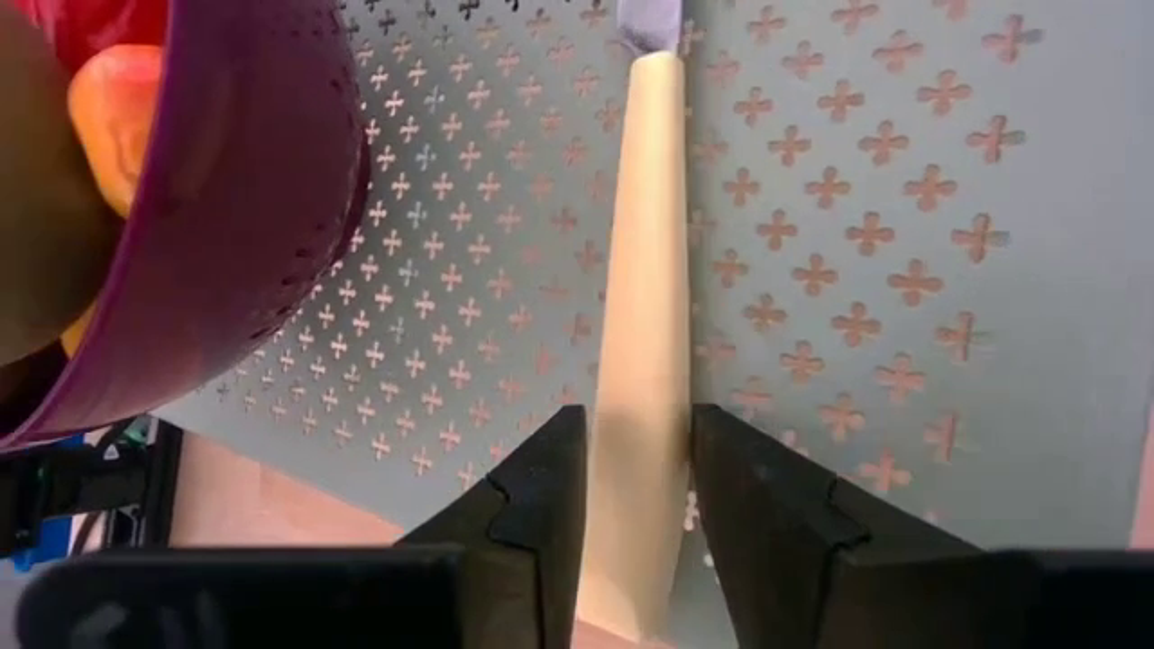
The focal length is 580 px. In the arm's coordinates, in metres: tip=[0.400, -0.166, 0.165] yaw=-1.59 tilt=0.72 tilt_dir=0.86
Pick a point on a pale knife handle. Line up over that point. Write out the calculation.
Pale knife handle: pixel (646, 271)
Going straight down, the gripper lands at: (636, 425)
Gap right in the picture ≈ 0.002 m
Gap up in the picture ≈ 0.029 m
Picture right, in the arm's axes = (cos(yaw), sin(yaw)) = (cos(-1.59), sin(-1.59)) = (-0.019, -1.000)
Picture up, in the arm's axes = (-sin(yaw), cos(yaw)) = (1.000, -0.019)
Move = gap right · picture right + gap up · picture up = 0.002 · (-0.019, -1.000) + 0.029 · (1.000, -0.019) = (0.029, -0.003) m
Goal = tip + move = (0.400, -0.166) + (0.029, -0.003) = (0.429, -0.169) m
Length of the move = √(0.029² + (-0.003)²) = 0.029 m
Lined up before moving (within 0.02 m)? 0.029 ≥ 0.02, so no
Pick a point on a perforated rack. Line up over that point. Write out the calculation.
Perforated rack: pixel (850, 235)
Going straight down, the gripper lands at: (636, 425)
Gap right in the picture ≈ 0.036 m
Gap up in the picture ≈ 0.034 m
Picture right, in the arm's axes = (cos(yaw), sin(yaw)) = (cos(-1.59), sin(-1.59)) = (-0.019, -1.000)
Picture up, in the arm's axes = (-sin(yaw), cos(yaw)) = (1.000, -0.019)
Move = gap right · picture right + gap up · picture up = 0.036 · (-0.019, -1.000) + 0.034 · (1.000, -0.019) = (0.033, -0.037) m
Goal = tip + move = (0.400, -0.166) + (0.033, -0.037) = (0.433, -0.203) m
Length of the move = √(0.033² + (-0.037)²) = 0.050 m
Lined up before moving (within 0.02 m)? 0.050 ≥ 0.02, so no
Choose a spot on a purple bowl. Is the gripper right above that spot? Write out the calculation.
Purple bowl: pixel (253, 199)
Going straight down, the gripper lands at: (636, 425)
Gap right in the picture ≈ -0.056 m
Gap up in the picture ≈ 0.042 m
Picture right, in the arm's axes = (cos(yaw), sin(yaw)) = (cos(-1.59), sin(-1.59)) = (-0.019, -1.000)
Picture up, in the arm's axes = (-sin(yaw), cos(yaw)) = (1.000, -0.019)
Move = gap right · picture right + gap up · picture up = -0.056 · (-0.019, -1.000) + 0.042 · (1.000, -0.019) = (0.043, 0.055) m
Goal = tip + move = (0.400, -0.166) + (0.043, 0.055) = (0.443, -0.111) m
Length of the move = √(0.043² + 0.055²) = 0.070 m
Lined up (within 0.02 m)? 0.070 ≥ 0.02, so no
